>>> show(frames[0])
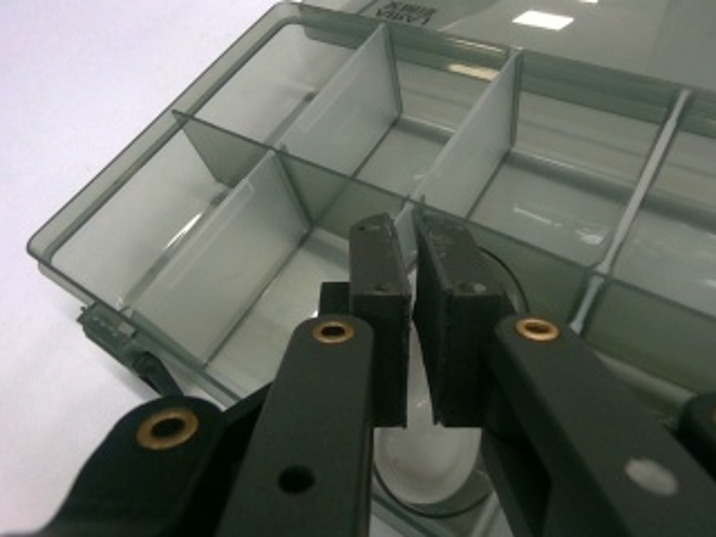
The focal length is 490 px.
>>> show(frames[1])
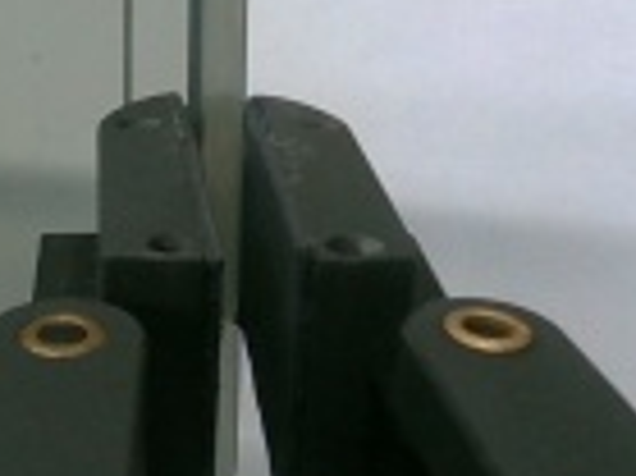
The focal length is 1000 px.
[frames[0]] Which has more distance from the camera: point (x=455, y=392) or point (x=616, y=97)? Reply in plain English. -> Point (x=616, y=97) is further.
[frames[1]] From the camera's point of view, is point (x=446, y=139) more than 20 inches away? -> nope
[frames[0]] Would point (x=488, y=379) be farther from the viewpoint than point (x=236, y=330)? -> nope
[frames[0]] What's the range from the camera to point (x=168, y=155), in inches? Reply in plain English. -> Its depth is about 6.7 inches.
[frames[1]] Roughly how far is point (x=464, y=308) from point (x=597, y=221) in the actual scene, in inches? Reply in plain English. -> About 3.5 inches apart.
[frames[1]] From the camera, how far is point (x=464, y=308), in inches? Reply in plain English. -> Its depth is about 3.2 inches.
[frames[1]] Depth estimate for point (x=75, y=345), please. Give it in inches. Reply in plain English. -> It's about 2.8 inches away.
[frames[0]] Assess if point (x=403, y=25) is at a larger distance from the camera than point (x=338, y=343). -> yep
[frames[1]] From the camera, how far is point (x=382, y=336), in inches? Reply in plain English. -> Somewhere near 3.2 inches.
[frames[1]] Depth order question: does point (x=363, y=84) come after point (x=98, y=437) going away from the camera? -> yep
